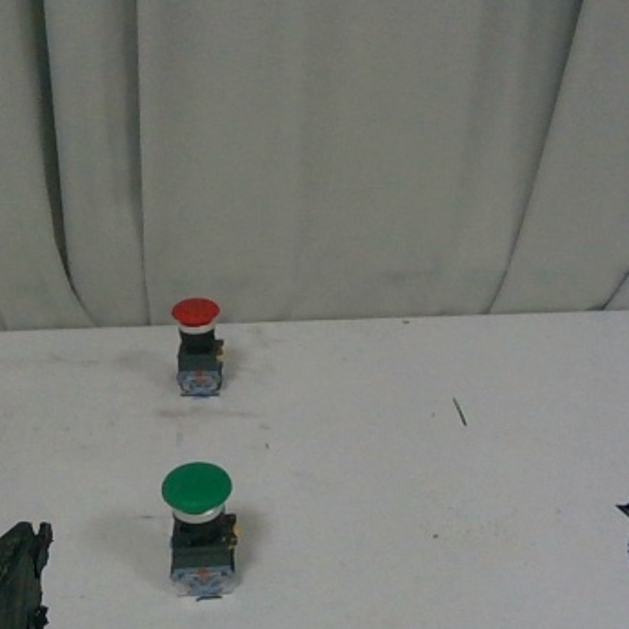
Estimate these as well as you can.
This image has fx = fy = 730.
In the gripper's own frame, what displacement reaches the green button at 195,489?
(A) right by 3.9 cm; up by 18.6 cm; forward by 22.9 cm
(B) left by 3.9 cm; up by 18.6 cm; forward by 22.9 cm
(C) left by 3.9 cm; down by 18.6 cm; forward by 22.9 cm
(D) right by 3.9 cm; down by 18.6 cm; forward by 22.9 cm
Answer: C
